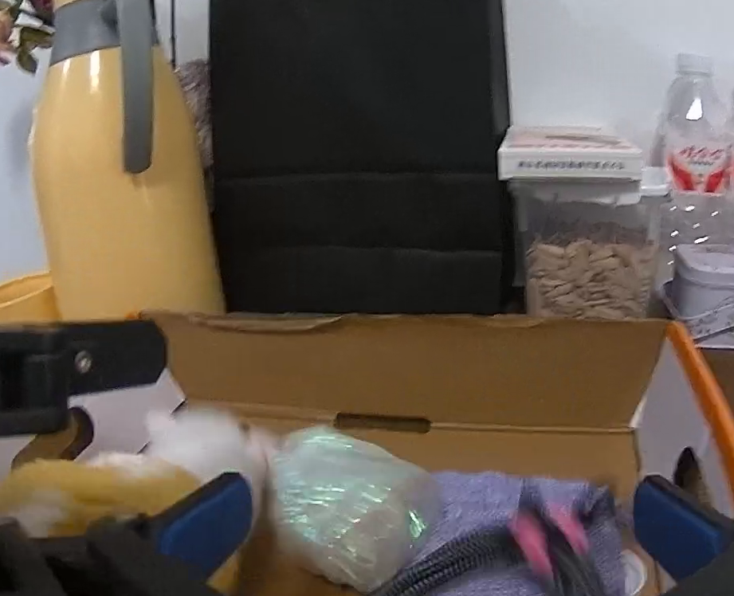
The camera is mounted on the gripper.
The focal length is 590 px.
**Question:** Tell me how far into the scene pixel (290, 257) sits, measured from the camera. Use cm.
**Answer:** Roughly 50.8 cm.

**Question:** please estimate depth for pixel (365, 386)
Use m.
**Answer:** 0.336 m from the camera.

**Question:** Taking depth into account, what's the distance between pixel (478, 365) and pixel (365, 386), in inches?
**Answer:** roughly 2.6 in

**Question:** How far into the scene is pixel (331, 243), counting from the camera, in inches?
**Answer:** Pixel (331, 243) sits about 19.4 in away.

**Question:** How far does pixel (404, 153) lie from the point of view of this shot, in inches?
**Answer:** Maybe 17.6 in.

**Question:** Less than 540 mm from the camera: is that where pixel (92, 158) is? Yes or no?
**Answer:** Yes.

